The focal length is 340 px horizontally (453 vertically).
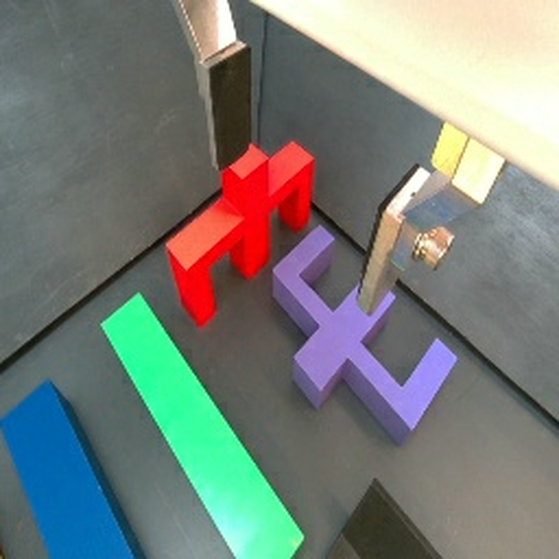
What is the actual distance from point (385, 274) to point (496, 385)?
236 mm

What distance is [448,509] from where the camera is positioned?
0.254 meters

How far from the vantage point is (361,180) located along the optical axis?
36.5 centimetres

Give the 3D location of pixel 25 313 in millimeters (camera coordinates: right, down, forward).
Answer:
(-224, 21, 305)

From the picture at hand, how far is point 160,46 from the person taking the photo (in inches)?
14.11

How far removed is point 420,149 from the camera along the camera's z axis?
1.097 feet

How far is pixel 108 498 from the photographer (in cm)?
23.0

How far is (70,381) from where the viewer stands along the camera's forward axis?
0.301m

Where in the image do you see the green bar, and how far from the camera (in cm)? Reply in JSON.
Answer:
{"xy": [197, 429], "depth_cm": 24.5}

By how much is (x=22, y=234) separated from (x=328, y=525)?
31.7cm

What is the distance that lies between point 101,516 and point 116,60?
30.6 cm

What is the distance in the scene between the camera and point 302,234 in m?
0.382

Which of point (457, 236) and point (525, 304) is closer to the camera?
point (525, 304)

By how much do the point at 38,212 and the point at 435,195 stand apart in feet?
1.102

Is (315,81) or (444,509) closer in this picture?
(444,509)

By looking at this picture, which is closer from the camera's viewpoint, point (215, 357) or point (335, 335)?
point (335, 335)

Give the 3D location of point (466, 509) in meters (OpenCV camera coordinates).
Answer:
(0.145, 0.128, 0.254)

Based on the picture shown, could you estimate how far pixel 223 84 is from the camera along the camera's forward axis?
5.31 inches
